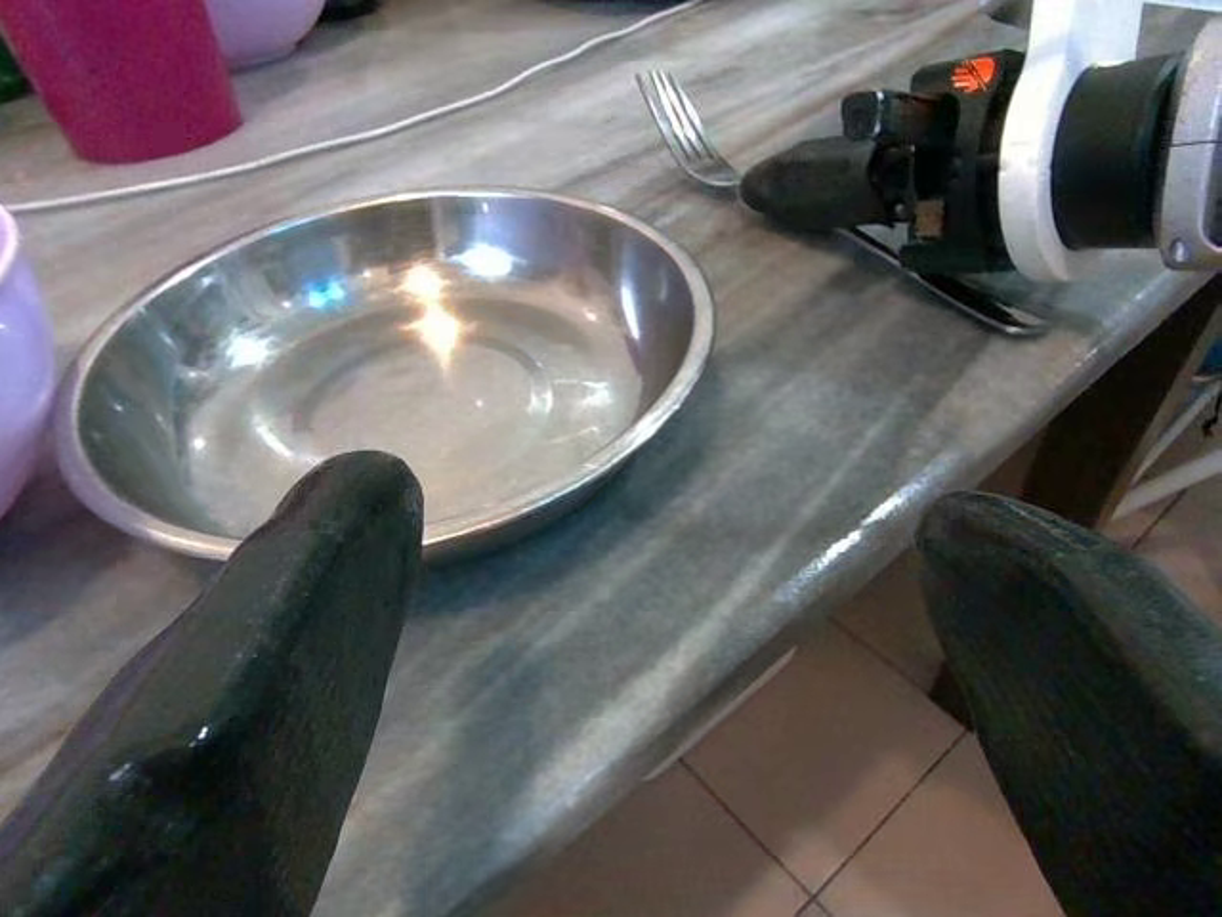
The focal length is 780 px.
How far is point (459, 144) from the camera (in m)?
0.373
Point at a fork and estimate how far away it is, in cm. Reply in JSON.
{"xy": [680, 132], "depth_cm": 35.3}
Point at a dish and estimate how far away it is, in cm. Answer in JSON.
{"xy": [400, 362], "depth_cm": 23.3}
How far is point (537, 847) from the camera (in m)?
0.136
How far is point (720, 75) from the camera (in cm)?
42.5
